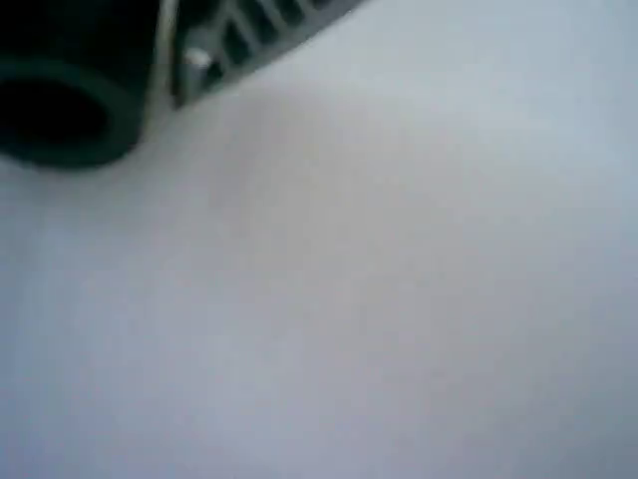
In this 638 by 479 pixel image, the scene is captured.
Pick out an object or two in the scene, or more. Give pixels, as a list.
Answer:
- dark sleeve [60, 115]

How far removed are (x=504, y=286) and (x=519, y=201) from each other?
3.1cm

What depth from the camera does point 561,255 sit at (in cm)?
14.0

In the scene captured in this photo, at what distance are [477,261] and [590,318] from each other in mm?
47

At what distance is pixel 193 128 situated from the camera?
0.124 metres

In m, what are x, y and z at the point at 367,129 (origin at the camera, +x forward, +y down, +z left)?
(0.123, -0.028, -0.015)

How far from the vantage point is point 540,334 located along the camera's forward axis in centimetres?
15.6

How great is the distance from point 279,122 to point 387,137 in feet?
0.097

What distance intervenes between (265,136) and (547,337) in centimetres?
11.8

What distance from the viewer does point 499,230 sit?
137 mm

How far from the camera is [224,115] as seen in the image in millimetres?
122

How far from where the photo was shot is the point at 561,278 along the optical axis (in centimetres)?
14.4

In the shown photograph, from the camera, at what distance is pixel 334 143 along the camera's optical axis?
12.5cm

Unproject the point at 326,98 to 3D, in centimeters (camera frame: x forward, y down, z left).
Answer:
(11.9, -3.5, -0.3)

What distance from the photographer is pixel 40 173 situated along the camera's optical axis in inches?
5.15
